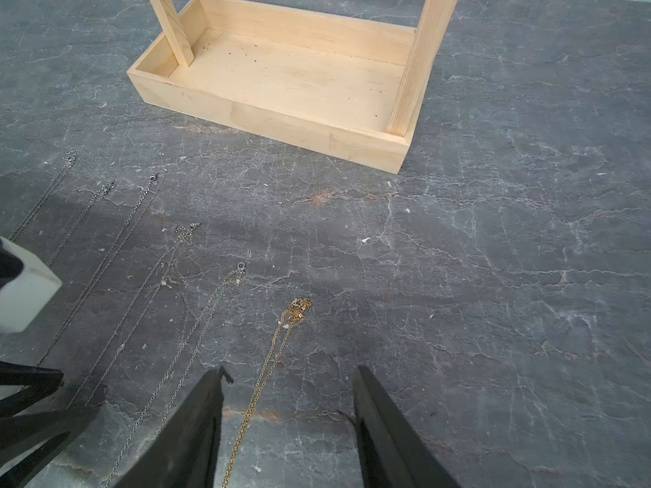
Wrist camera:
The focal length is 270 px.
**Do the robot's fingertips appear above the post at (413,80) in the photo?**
No.

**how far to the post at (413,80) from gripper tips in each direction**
Right: 9.4 cm / up: 9.4 cm / forward: 17.1 cm.

